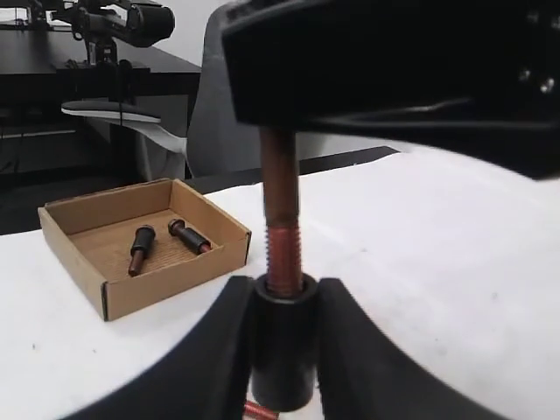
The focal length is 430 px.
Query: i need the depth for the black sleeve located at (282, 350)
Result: 4.1 inches
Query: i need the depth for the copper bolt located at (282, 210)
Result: 3.9 inches
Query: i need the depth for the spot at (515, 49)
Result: 3.1 inches
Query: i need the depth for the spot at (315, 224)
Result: 21.5 inches
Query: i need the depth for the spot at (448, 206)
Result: 25.2 inches
